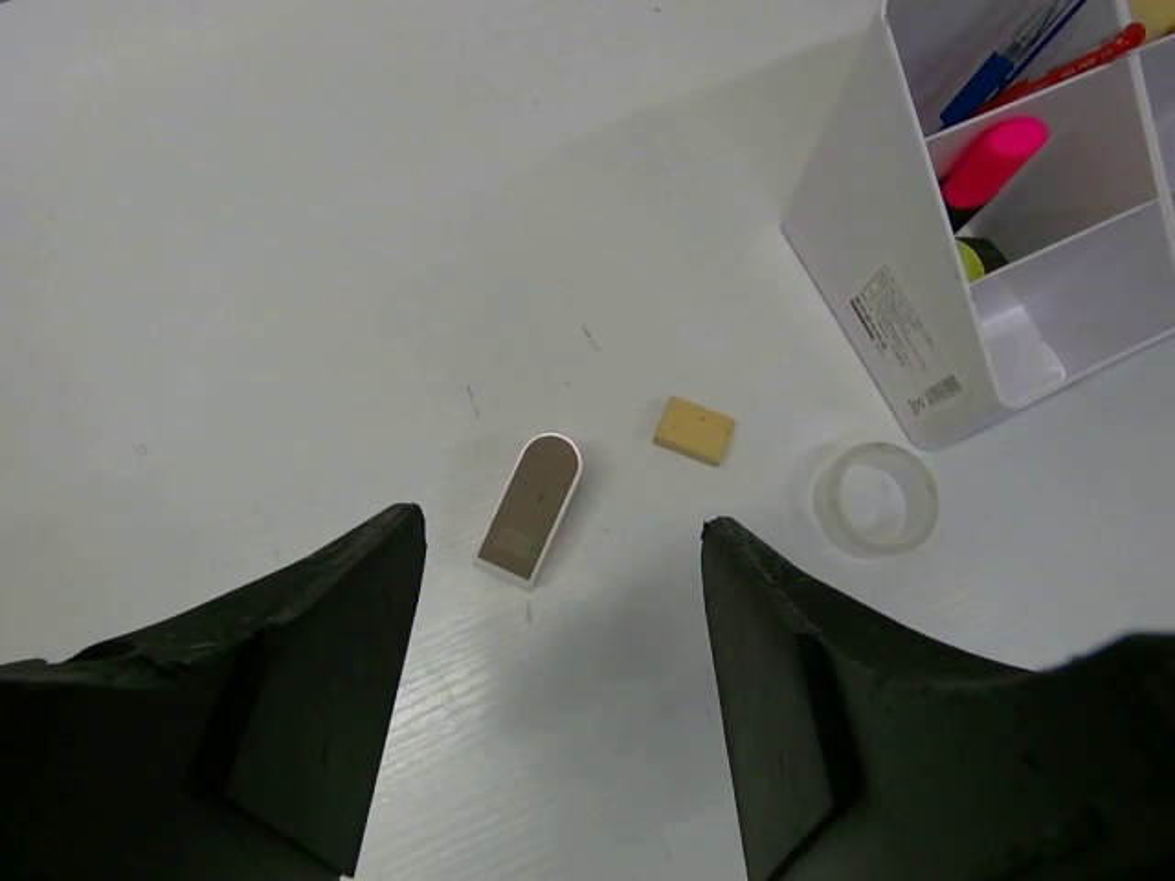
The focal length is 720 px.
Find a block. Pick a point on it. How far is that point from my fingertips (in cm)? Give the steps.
Where the fingertips would meet: pixel (558, 528), depth: about 14.9 cm
Block: pixel (691, 430), depth: about 32.9 cm
Ahead = object depth - fingertip depth = 32.9 - 14.9 = 18.0 cm
Right of the fingertips: about 5.3 cm
Down from the fingertips: about -2.4 cm
Straight-line distance = sqrt(ahead^2 + right^2 + down^2) = sqrt(18.0^2 + 5.3^2 + (-2.4)^2) = 18.9 cm
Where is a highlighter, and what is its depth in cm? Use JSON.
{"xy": [1001, 151], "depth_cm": 26.6}
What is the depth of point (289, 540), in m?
0.319
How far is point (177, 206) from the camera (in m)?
0.362
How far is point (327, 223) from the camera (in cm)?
36.3
